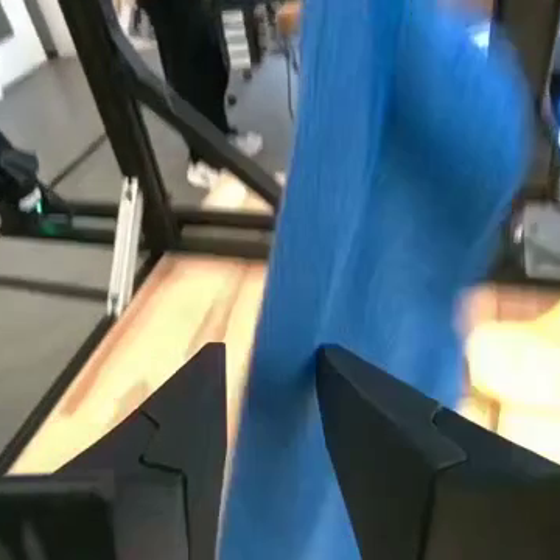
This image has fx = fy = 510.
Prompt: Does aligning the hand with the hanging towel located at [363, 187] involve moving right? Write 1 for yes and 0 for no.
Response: 1

